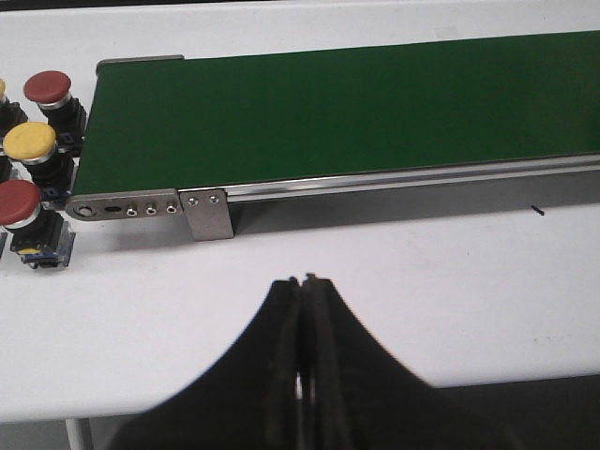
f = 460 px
Input: What's the distance from my viewpoint to the surface at (220, 165) in centimetres? Tell me briefly.
Output: Looks like 35.4cm.
Input: Tell me the distance from the viewpoint to the surface at (298, 313). I need it in centimetres. Tell me briefly.
Output: 10.3cm.
Input: Which is the more faraway one, the surface at (70, 410) or the surface at (370, 353)? Tell me briefly.
Output: The surface at (70, 410) is the more distant one.
Input: depth of the surface at (255, 198)
I need it in centimetres. Tell me briefly.
Output: Depth: 35.8cm.
Input: depth from camera for the surface at (403, 245)
I need it in centimetres. Tell me briefly.
Output: 39.6cm.
Input: Is the separation between the surface at (452, 343) and the camera under 20cm?
Output: nope
Input: How far is the surface at (255, 198) located from the surface at (370, 353) in centimetres? Tell me briefly.
Output: Straight line: 28.2cm.
Input: Now find how far the surface at (298, 313) is from the surface at (70, 410). I need it in centimetres. Tell me briefly.
Output: It comes to 29.5cm.
